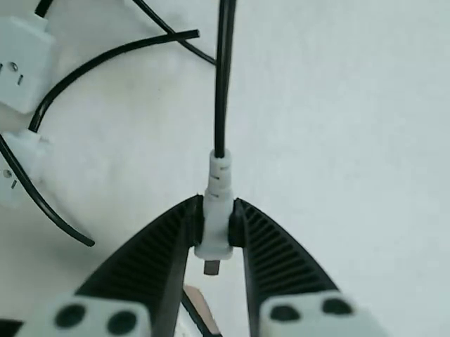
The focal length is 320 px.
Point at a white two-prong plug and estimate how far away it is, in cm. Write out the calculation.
Location: (219, 180)
Opposite edges: (202, 204), (232, 205)
Apparent size = sqrt((232 - 202)^2 + (205 - 204)^2) = 30 px
True size: about 1.2 cm
Distance = focal length * true size / apparent size = 320 * 1.2 / 30 = 12.8 cm
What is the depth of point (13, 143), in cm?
20.3
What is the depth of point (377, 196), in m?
0.229
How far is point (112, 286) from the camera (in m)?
0.084
